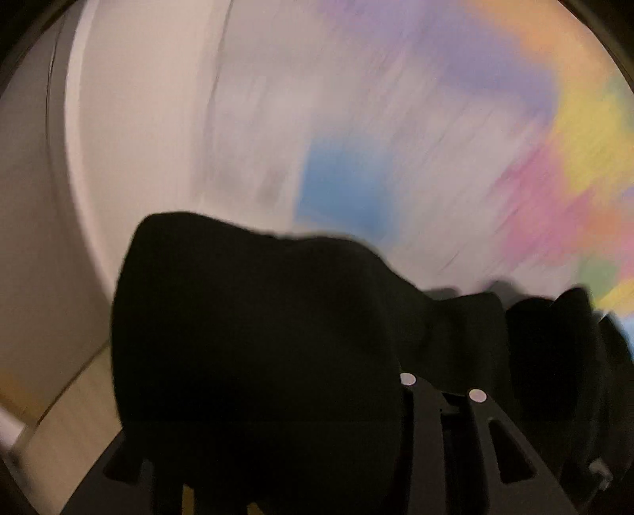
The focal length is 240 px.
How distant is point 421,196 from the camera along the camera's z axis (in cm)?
20.1

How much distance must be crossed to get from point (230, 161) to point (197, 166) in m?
0.068

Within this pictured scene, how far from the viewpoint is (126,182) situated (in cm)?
40.8

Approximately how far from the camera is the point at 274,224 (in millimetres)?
291

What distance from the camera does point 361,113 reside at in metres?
0.182

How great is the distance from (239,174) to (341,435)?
0.948 feet

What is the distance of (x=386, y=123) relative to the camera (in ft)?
0.585

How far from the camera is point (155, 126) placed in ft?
0.939

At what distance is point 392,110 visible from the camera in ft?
0.556

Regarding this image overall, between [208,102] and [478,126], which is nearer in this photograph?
[478,126]

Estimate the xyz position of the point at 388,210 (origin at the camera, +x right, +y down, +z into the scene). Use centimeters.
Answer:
(7.0, -6.1, 22.3)

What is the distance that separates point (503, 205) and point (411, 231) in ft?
0.319

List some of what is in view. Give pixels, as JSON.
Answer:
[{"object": "large black garment", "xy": [258, 337]}, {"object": "coloured wall map", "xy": [515, 138]}]

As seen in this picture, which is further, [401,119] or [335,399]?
[401,119]

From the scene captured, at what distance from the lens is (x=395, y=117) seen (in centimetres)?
17.2

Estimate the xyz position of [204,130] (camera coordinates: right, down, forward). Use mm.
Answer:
(-146, -187, 257)

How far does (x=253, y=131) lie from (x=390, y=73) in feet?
0.517

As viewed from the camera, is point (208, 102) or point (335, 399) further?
point (208, 102)
